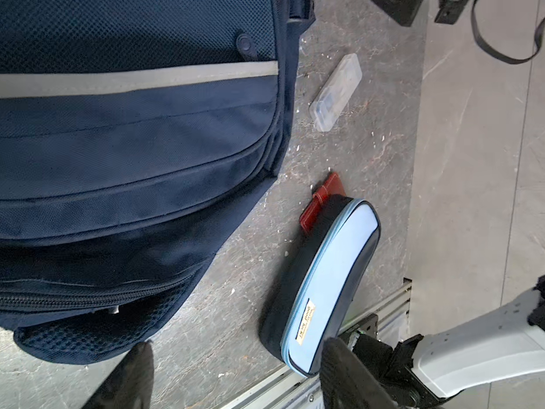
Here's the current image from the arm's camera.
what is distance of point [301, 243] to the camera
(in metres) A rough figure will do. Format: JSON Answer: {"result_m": 0.43}
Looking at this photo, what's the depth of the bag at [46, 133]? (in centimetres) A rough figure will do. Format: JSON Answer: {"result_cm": 13}
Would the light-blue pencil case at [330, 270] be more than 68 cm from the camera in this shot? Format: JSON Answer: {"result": false}
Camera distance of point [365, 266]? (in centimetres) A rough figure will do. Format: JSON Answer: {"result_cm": 46}
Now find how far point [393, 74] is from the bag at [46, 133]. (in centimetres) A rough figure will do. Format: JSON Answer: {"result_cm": 62}
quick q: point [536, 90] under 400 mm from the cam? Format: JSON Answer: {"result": false}
